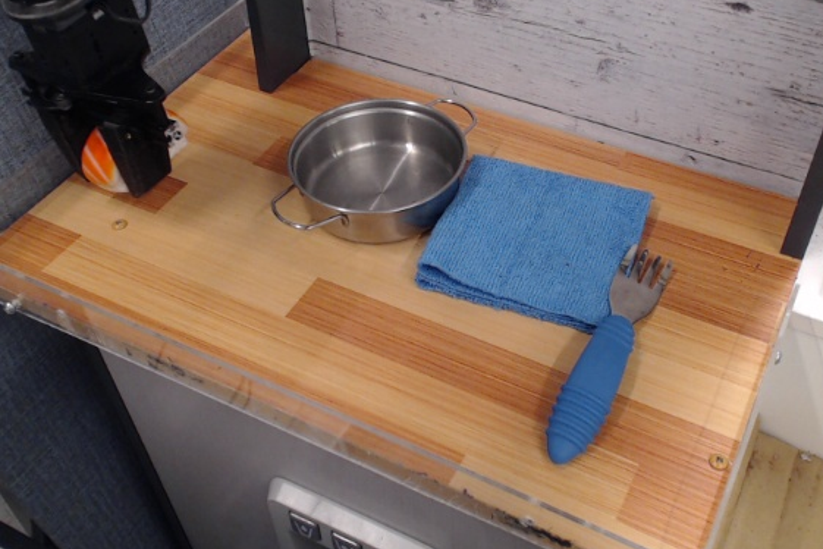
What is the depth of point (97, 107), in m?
0.454
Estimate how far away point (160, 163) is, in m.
0.478
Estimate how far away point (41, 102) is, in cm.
45.6
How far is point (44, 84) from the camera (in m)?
0.461
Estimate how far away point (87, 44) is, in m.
0.425
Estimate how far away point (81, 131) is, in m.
0.477
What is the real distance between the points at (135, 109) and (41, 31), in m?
0.053
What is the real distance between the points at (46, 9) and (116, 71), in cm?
5.0
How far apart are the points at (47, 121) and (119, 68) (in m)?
0.053
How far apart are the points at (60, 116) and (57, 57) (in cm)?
4.4
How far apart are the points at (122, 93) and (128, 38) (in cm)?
3.5
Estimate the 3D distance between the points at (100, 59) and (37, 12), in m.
0.040
